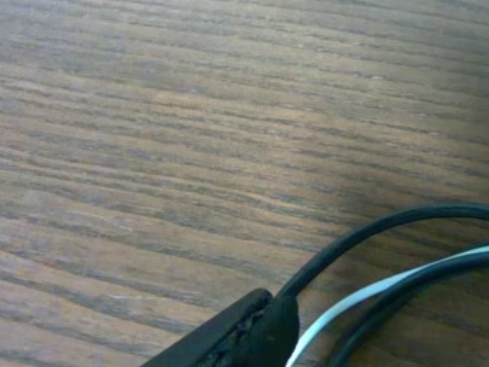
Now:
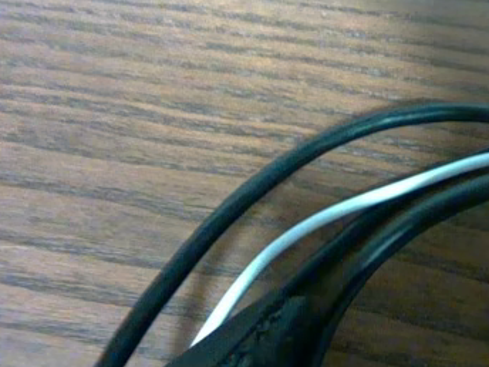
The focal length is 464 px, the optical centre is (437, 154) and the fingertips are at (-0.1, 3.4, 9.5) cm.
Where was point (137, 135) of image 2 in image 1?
[247, 218]
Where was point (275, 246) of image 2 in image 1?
[341, 307]
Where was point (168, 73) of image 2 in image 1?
[271, 171]
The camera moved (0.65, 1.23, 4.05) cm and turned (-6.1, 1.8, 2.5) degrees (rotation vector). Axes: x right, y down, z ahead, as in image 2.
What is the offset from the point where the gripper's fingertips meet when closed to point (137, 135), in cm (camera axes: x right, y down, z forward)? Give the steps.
Match in image 1: (247, 218)
Lens distortion: small
Without the rotation = (247, 218) rotated by (6.1, -1.8, -2.5) degrees = (234, 177)
Disparity in x = 234 - 137 = 97 px
Pixels from centre = 234 - 437 = -203 px
Depth = (focal length · move right - pixels from centre · move ahead) / disparity = (464 · 0.65 - (-203) · 4.05) / 97 = (301.6 - (-822.15)) / 97 = 1123.75 / 97 = 11.6 cm
Right of the camera = (x - centre x) · depth / focal length = (137 - 437) · 11.6 / 464 = -7.5 cm
Down from the camera = (y - centre y) · depth / focal length = (135 - 154) · 11.6 / 464 = -0.5 cm
From the fingertips = (right, down, depth) - fingertips = (-7.5, -0.5, 11.6) - (-0.1, 3.4, 9.5) = (-7.4, -3.9, 2.1) cm
Between the fingers? no
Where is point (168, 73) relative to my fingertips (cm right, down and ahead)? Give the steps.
Match in image 1: (271, 171)
Lens distortion: small
Without the rotation = (271, 171) rotated by (6.1, -1.8, -2.5) degrees = (254, 129)
Disparity in x = 254 - 168 = 86 px
Pixels from centre = 254 - 437 = -183 px
Depth = (focal length · move right - pixels from centre · move ahead) / disparity = (464 · 0.65 - (-183) · 4.05) / 86 = (301.6 - (-741.15)) / 86 = 1042.75 / 86 = 12.1 cm
Right of the camera = (x - centre x) · depth / focal length = (168 - 437) · 12.1 / 464 = -7.0 cm
Down from the camera = (y - centre y) · depth / focal length = (73 - 154) · 12.1 / 464 = -2.1 cm
From the fingertips = (right, down, depth) - fingertips = (-7.0, -2.1, 12.1) - (-0.1, 3.4, 9.5) = (-6.9, -5.5, 2.6) cm
Between the fingers? no
